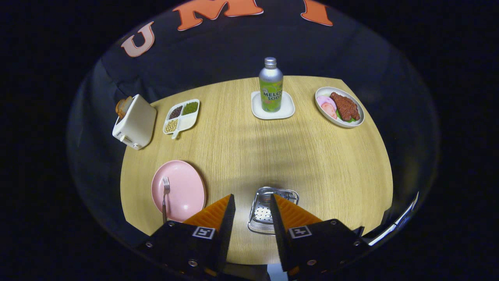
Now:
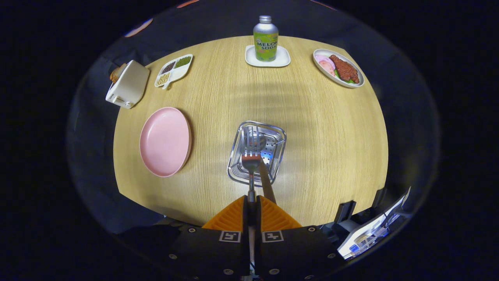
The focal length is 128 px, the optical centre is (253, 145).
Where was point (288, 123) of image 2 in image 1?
[297, 176]
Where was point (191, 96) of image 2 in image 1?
[202, 150]
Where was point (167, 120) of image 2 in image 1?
[179, 173]
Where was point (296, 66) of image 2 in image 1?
[300, 113]
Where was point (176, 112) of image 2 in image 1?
[188, 166]
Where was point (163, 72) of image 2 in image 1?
[170, 116]
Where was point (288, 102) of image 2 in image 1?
[296, 156]
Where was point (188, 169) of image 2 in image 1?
hidden
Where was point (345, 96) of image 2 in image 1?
[348, 138]
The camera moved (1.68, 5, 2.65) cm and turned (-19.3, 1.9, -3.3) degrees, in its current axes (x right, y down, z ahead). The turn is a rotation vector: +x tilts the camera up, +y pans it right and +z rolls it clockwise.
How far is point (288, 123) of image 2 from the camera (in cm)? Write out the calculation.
In image 1: (297, 176)
Lens distortion: too large to triangulate
Depth ≈ 28.0 cm
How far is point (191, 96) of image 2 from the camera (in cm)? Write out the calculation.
In image 1: (202, 150)
Lens distortion: too large to triangulate
Depth ≈ 31.0 cm
